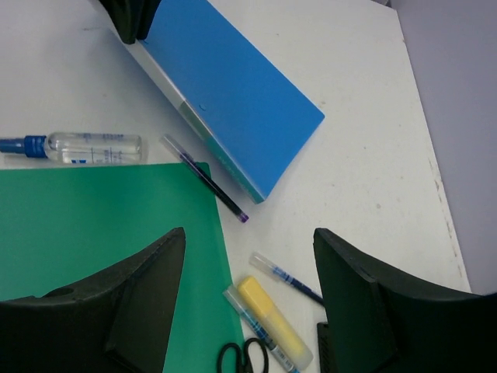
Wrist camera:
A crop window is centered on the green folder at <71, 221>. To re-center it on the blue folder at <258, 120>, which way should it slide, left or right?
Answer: right
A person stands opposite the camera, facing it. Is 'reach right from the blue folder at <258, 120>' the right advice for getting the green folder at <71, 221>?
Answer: yes
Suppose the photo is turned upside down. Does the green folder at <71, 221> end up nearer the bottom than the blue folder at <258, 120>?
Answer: no
